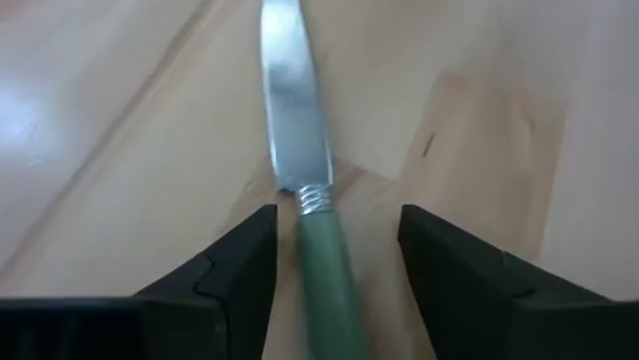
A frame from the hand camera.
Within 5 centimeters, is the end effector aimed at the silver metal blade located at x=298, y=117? Yes
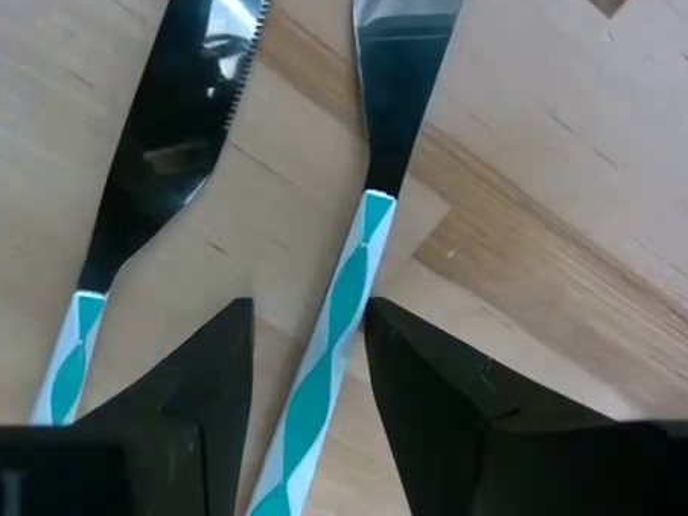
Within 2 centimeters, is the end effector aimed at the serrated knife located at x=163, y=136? No
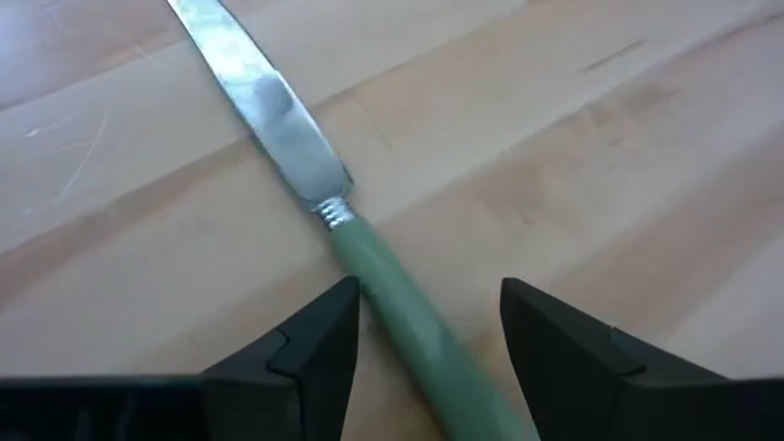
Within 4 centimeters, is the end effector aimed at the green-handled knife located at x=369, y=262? Yes
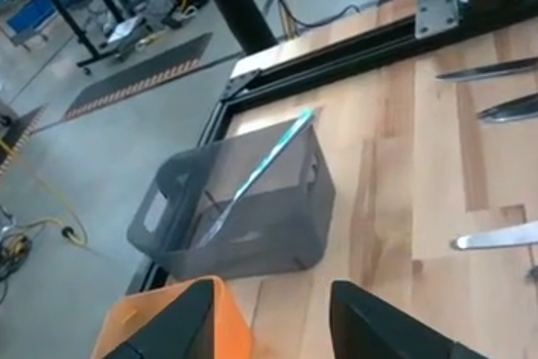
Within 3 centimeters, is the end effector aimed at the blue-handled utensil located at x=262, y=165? No
